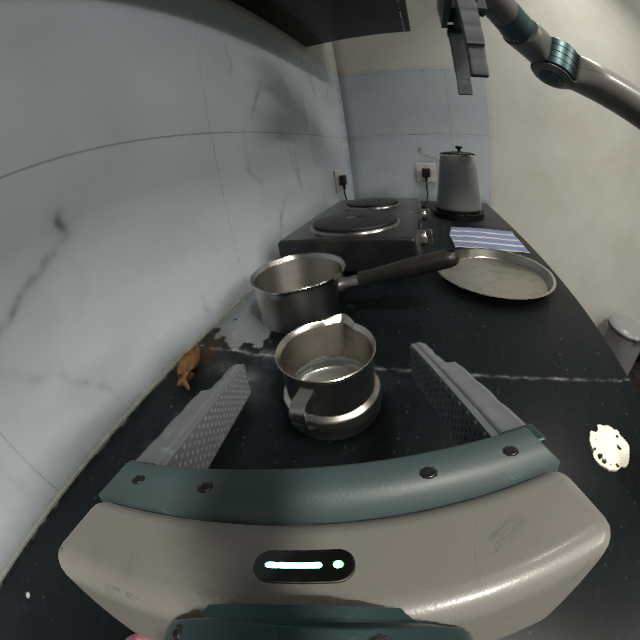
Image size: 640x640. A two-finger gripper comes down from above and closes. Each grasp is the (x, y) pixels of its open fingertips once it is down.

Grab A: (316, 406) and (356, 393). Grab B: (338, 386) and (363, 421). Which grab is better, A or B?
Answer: B

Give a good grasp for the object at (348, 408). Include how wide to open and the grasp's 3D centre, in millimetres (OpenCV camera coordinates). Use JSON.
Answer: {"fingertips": [[286, 417], [385, 386]], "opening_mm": 84, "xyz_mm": [14, 65, 226]}

